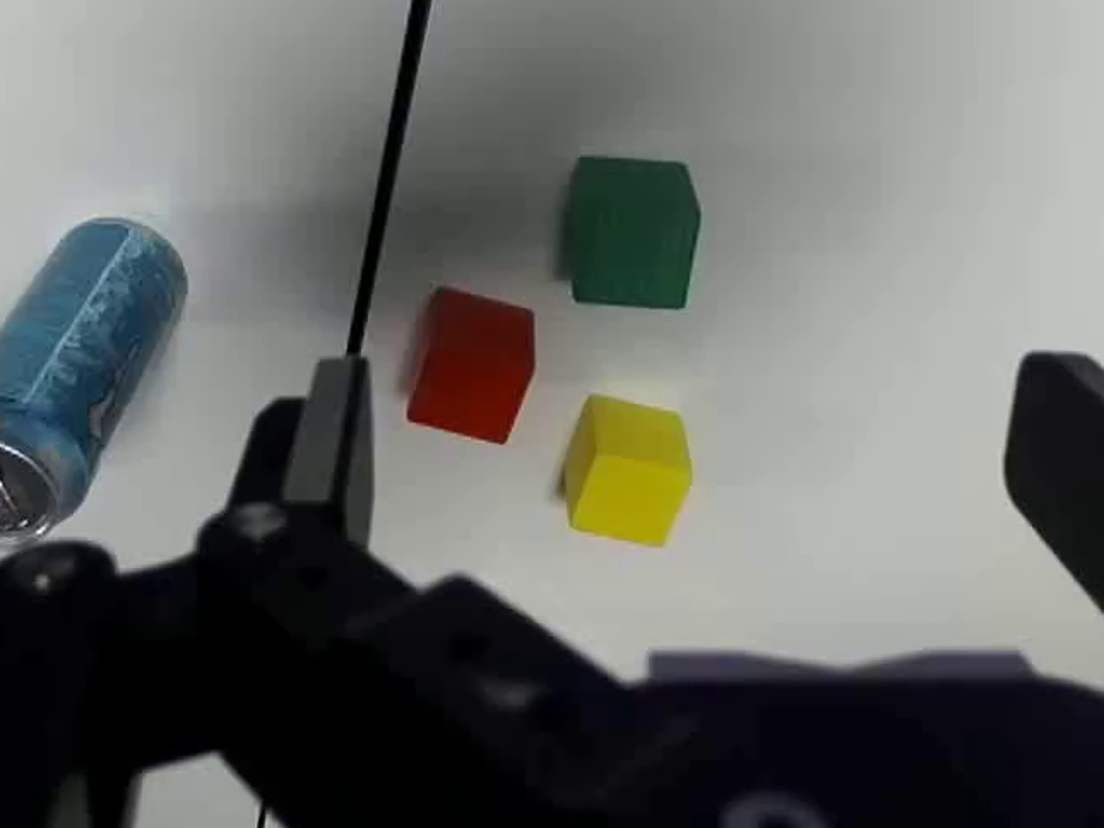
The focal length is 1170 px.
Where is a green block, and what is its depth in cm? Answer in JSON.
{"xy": [634, 204], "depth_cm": 49.4}
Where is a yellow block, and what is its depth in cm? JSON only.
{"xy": [627, 473], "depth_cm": 56.1}
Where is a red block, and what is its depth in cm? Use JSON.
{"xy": [474, 370], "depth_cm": 53.3}
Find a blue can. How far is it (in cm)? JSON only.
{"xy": [17, 435], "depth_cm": 42.7}
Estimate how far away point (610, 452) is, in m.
0.561
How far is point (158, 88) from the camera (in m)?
0.530
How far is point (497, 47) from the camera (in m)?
0.511
